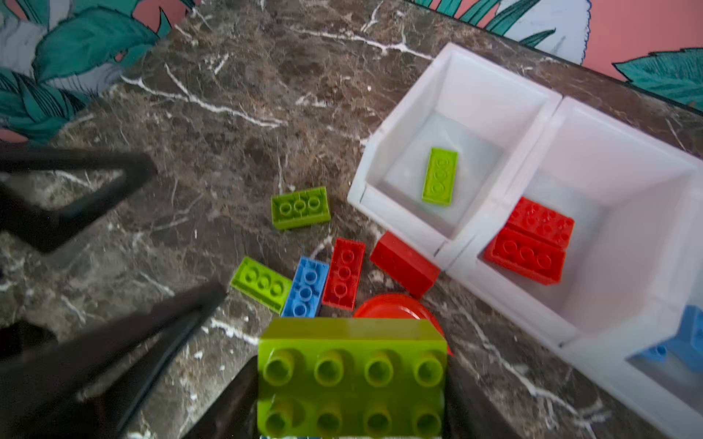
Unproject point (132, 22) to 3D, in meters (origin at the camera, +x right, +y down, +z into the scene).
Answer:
(-0.358, -0.318, 0.408)

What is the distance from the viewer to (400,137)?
0.871ft

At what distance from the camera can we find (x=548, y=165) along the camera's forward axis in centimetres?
27.6

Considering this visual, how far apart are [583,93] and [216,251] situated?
49.7 centimetres

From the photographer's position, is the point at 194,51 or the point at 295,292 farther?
the point at 194,51

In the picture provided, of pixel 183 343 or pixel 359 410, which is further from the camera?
pixel 183 343

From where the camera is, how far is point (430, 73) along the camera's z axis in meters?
0.246

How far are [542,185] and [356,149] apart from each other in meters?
0.220

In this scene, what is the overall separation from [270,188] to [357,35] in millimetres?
265

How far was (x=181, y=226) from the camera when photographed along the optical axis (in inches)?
11.83

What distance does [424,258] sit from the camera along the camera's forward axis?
240mm

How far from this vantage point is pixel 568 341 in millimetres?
201

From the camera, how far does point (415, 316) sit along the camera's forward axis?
23.8 cm

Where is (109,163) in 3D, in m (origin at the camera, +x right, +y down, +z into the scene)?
(-0.131, -0.033, 0.135)

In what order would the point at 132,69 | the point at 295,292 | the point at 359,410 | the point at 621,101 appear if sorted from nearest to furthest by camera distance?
1. the point at 359,410
2. the point at 295,292
3. the point at 621,101
4. the point at 132,69

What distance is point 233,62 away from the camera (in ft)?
1.240

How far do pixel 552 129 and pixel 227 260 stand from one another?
1.134 ft
